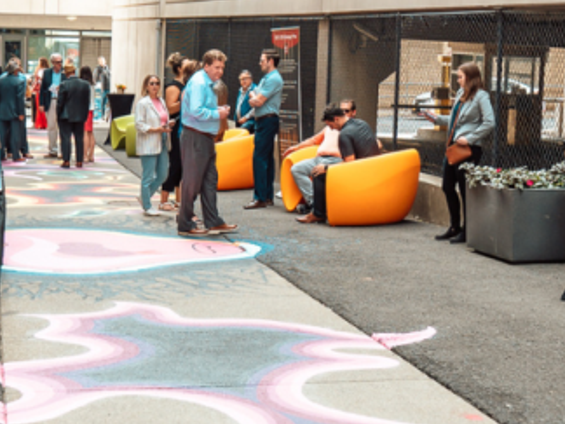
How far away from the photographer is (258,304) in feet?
29.1

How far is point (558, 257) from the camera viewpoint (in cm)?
1096

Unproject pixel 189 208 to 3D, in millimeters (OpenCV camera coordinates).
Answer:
(-969, -39, 12240)

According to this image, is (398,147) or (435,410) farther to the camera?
(398,147)

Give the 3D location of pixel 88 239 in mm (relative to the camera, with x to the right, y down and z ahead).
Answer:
(-1951, 277, 11843)

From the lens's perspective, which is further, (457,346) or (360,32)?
(360,32)

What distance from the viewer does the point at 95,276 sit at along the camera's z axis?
32.3 ft

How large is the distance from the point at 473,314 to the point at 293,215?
19.7ft

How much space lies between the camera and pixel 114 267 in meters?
10.3

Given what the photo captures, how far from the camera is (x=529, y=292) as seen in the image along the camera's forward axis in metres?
9.39

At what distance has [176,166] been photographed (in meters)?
14.1

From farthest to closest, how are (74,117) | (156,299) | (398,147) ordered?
(74,117) → (398,147) → (156,299)

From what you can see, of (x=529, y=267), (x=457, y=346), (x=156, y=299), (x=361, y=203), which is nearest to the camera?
(x=457, y=346)

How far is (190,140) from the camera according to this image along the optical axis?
39.6ft

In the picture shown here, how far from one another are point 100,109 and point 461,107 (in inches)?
1006

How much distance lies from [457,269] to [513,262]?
2.18ft

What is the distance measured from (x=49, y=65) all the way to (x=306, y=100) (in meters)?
10.4

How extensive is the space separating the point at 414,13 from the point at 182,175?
420 centimetres

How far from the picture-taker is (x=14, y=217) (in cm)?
1340

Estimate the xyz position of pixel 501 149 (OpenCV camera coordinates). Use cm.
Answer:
(249, -72, 1333)

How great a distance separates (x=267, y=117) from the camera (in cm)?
1506

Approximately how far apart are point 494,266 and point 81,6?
122ft

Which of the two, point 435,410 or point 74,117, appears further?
point 74,117
